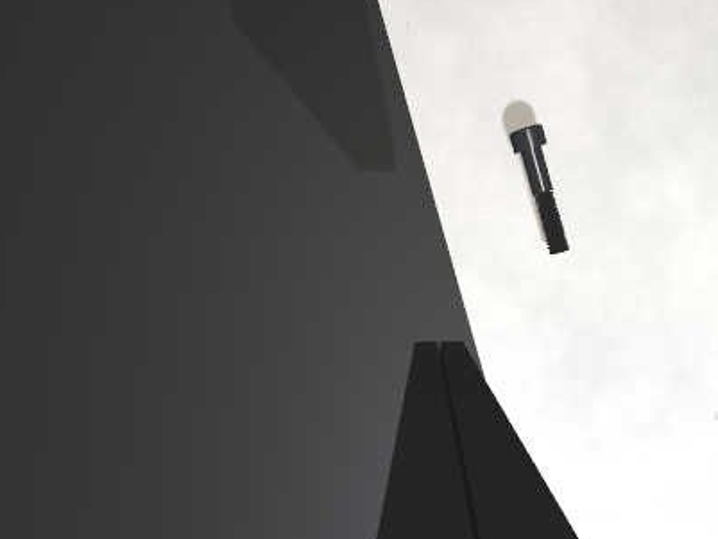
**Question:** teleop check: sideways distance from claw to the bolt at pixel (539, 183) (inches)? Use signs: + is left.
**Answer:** -1.6

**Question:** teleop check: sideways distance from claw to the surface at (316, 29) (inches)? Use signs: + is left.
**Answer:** 1.6

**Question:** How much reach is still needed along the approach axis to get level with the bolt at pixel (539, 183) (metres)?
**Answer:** 0.063

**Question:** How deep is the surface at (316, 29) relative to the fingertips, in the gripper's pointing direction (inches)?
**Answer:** 3.6

